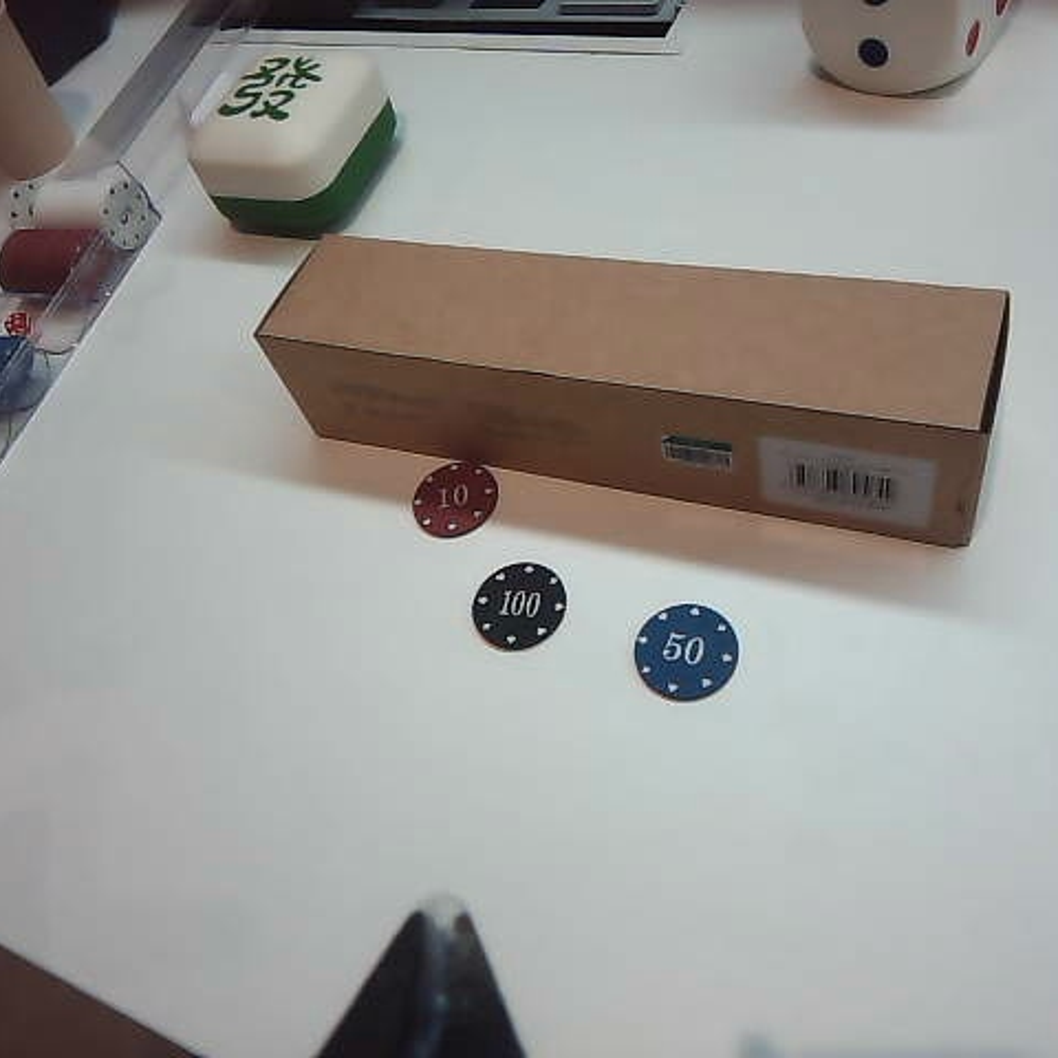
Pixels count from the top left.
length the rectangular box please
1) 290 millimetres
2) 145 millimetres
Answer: 1
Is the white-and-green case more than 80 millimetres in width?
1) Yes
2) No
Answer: 1
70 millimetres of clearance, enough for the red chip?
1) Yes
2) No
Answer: 1
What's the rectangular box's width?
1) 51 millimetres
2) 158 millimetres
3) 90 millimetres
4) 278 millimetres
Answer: 3
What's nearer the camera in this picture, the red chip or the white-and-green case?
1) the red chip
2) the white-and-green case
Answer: 1
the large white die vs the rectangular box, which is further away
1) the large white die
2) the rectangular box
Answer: 1
